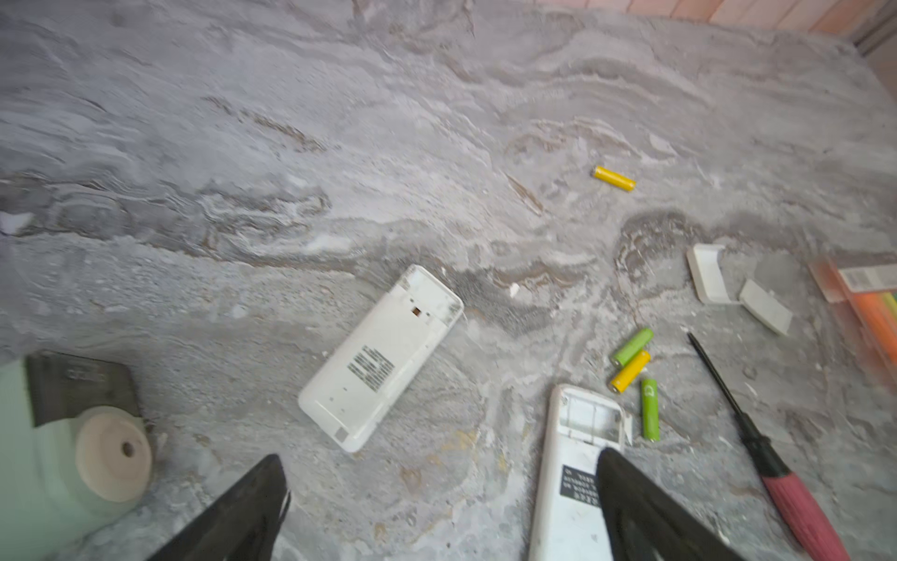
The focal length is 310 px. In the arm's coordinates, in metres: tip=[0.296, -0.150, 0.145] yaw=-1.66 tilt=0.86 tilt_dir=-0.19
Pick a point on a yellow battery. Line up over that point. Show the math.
Yellow battery: at (630, 370)
Going straight down, the gripper lands at: (411, 447)
Error right in the picture ≈ 0.172 m
Error up in the picture ≈ 0.050 m
Picture right, in the arm's axes = (cos(yaw), sin(yaw)) = (cos(-1.66), sin(-1.66)) = (-0.089, -0.996)
Picture up, in the arm's axes = (-sin(yaw), cos(yaw)) = (0.996, -0.089)
Move = error right · picture right + error up · picture up = 0.172 · (-0.089, -0.996) + 0.050 · (0.996, -0.089) = (0.034, -0.176) m
Goal = tip + move = (0.296, -0.150) + (0.034, -0.176) = (0.330, -0.326) m
Distance to move = √(0.034² + (-0.176)²) = 0.179 m
Lined up before the move (within 0.02 m)? 0.179 ≥ 0.02, so no
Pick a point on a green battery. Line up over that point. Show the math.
Green battery: at (637, 343)
Going straight down, the gripper lands at: (411, 447)
Error right in the picture ≈ 0.182 m
Error up in the picture ≈ 0.071 m
Picture right, in the arm's axes = (cos(yaw), sin(yaw)) = (cos(-1.66), sin(-1.66)) = (-0.089, -0.996)
Picture up, in the arm's axes = (-sin(yaw), cos(yaw)) = (0.996, -0.089)
Move = error right · picture right + error up · picture up = 0.182 · (-0.089, -0.996) + 0.071 · (0.996, -0.089) = (0.055, -0.188) m
Goal = tip + move = (0.296, -0.150) + (0.055, -0.188) = (0.351, -0.338) m
Distance to move = √(0.055² + (-0.188)²) = 0.196 m
Lined up before the move (within 0.02 m)? 0.196 ≥ 0.02, so no
